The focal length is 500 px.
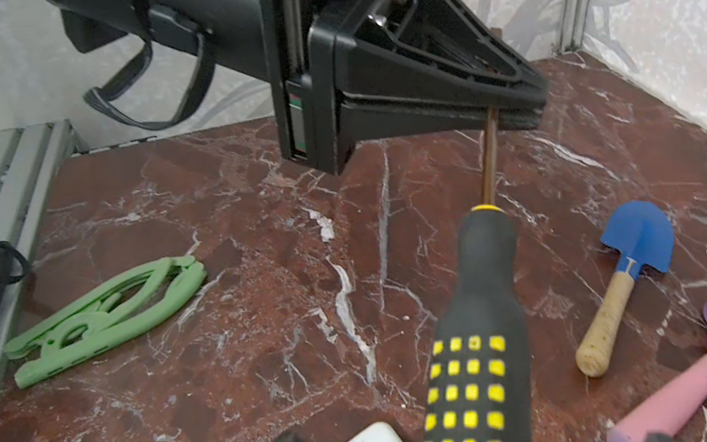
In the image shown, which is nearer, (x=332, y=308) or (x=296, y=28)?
(x=296, y=28)

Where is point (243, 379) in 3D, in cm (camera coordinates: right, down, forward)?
(-7.0, 10.1, 38.5)

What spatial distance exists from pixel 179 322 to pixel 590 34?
700 millimetres

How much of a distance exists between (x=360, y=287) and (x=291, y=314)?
0.056m

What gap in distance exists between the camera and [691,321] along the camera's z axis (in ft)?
1.154

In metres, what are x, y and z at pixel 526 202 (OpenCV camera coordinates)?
(0.174, -0.017, 0.478)

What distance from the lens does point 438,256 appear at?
1.447 ft

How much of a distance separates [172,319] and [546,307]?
291 mm

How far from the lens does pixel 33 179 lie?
60.2 centimetres

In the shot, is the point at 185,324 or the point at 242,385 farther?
the point at 185,324

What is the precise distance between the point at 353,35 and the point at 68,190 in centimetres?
49.4

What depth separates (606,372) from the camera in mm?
337

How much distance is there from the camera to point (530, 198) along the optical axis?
47.9 centimetres

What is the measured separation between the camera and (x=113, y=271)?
48.3cm

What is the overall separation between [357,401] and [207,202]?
26.6 cm

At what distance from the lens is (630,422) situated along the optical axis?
28.8cm

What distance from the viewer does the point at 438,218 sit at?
0.477 m

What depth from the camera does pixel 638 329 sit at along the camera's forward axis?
0.356 meters

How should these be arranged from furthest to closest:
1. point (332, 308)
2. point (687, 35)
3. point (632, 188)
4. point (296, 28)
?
point (687, 35), point (632, 188), point (332, 308), point (296, 28)

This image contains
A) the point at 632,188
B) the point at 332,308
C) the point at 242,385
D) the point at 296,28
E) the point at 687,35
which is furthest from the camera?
the point at 687,35

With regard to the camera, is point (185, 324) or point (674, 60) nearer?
point (185, 324)

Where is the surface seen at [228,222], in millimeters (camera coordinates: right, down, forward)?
(-110, -1, 511)

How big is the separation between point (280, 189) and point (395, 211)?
0.124 meters
